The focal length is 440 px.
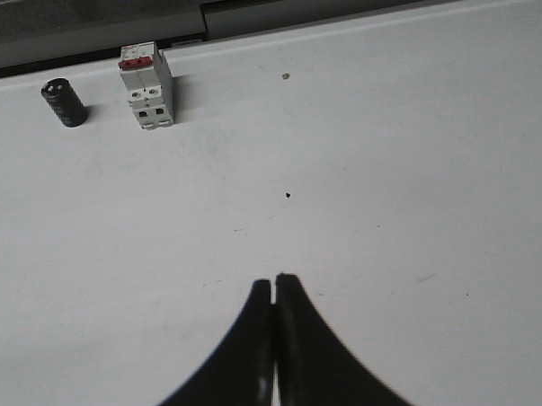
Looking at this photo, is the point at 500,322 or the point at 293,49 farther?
the point at 293,49

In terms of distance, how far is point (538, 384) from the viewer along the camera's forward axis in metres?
0.299

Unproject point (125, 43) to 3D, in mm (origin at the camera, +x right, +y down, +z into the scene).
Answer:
(-182, -199, 551)

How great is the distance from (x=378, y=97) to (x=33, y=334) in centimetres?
39.3

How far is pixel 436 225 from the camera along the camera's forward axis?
1.239 feet

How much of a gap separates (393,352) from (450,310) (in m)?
0.055

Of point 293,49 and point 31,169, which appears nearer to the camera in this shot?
point 31,169

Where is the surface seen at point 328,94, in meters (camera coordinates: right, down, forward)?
(0.063, -0.120, 0.485)

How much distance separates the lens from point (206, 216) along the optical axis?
412 millimetres

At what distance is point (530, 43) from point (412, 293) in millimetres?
343

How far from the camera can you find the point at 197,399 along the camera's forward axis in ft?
0.214

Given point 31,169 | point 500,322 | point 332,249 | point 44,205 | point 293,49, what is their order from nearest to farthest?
point 500,322 < point 332,249 < point 44,205 < point 31,169 < point 293,49

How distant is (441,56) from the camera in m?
0.500

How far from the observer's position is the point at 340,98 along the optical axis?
0.480 metres

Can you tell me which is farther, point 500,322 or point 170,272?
point 170,272

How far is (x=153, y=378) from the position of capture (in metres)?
0.333

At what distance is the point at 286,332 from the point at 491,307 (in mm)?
298

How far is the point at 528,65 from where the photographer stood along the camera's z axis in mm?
476

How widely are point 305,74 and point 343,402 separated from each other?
48.1 cm

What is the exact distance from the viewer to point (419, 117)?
0.451 m

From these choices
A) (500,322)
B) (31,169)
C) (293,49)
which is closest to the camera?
(500,322)

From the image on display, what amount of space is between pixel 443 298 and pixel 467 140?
16.9cm

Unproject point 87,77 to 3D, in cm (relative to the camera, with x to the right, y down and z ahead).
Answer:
(-22.8, -15.6, 55.1)
